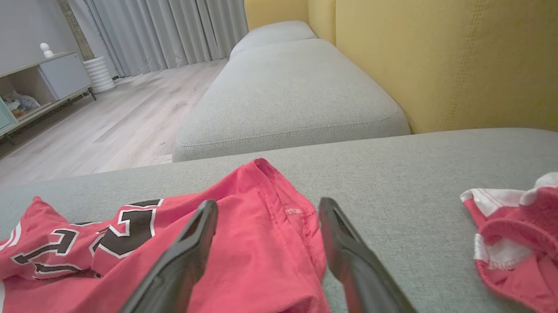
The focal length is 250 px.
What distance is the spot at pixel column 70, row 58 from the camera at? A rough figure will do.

About 92 in from the camera.

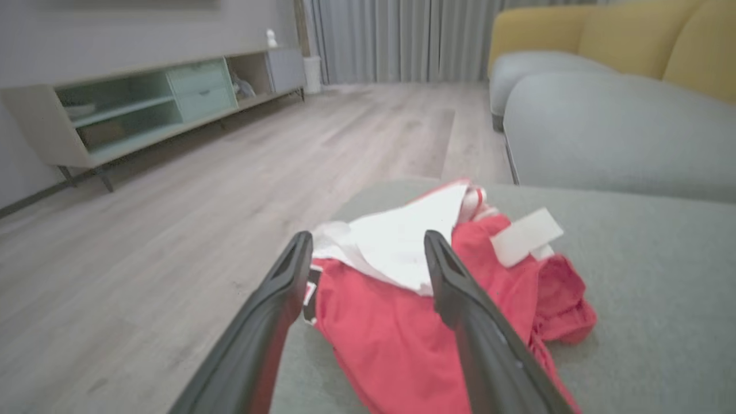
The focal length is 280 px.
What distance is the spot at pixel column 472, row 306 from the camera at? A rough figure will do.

About 3 in from the camera.

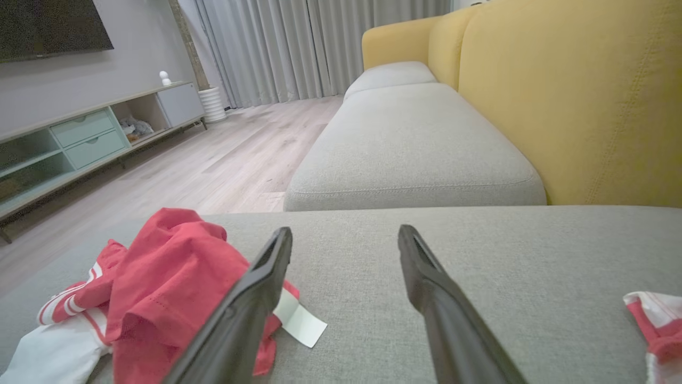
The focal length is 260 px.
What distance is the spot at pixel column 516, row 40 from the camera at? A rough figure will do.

About 26 in from the camera.

